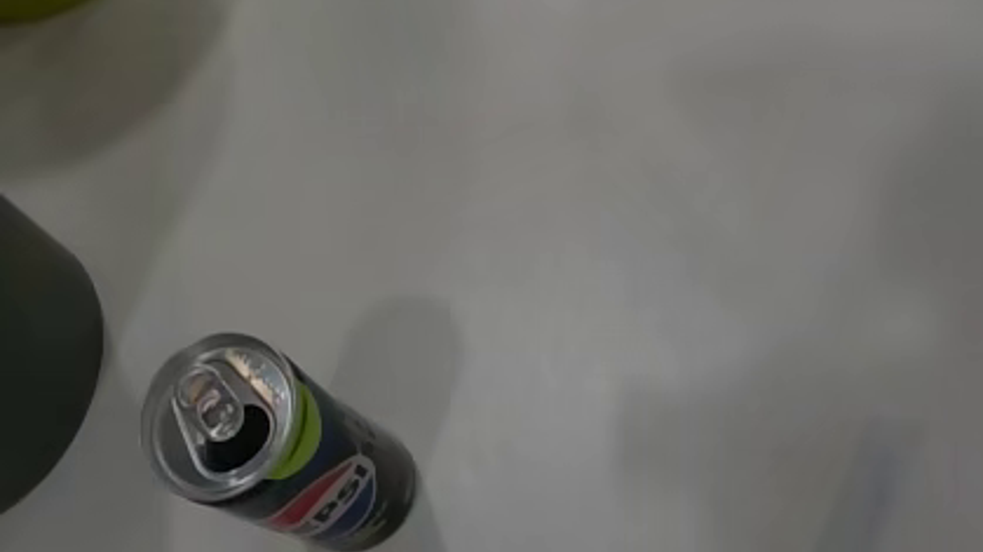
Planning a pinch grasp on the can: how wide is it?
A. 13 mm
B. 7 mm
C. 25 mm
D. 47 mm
D.
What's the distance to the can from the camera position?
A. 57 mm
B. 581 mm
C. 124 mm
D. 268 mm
D.
